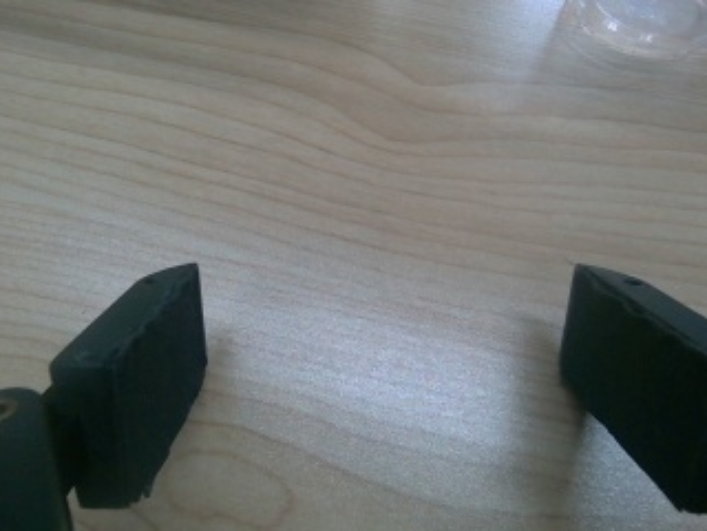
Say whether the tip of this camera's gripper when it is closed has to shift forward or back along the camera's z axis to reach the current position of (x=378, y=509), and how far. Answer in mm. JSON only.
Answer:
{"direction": "back", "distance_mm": 22}

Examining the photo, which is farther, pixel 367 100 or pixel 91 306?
pixel 367 100

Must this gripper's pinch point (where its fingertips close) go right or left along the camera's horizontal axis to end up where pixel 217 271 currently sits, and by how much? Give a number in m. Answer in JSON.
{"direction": "left", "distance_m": 0.039}

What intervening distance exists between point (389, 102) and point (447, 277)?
0.059 meters

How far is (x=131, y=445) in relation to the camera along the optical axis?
2.46 inches

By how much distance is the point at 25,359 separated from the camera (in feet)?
0.338

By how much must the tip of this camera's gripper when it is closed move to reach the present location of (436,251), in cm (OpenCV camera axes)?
(1.4, -1.0, 0.5)

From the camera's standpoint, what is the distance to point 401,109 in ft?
0.462

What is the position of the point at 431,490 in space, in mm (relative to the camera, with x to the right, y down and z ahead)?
(15, 43, 92)

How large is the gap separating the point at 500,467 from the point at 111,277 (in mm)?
96

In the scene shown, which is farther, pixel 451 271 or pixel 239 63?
pixel 239 63

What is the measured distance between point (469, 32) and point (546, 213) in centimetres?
7.3

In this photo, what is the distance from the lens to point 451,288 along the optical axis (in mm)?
113

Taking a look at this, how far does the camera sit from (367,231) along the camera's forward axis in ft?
0.395

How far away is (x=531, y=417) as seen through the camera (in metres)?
0.100

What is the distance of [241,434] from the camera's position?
0.317 ft

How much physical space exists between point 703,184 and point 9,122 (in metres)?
0.194

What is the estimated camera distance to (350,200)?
0.125m

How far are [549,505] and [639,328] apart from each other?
0.137 ft

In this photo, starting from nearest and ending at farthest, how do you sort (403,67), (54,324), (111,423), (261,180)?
(111,423) < (54,324) < (261,180) < (403,67)

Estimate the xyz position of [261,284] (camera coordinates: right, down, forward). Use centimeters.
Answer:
(-2.2, 0.4, 11.3)

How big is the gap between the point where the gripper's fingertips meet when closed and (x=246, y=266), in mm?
32

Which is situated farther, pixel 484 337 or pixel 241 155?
pixel 241 155

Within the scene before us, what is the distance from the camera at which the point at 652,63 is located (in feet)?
0.499

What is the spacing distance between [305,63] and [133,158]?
0.198ft

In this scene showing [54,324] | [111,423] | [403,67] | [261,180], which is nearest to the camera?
[111,423]

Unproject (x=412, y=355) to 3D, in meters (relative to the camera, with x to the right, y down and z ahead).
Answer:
(0.013, 0.020, 0.105)
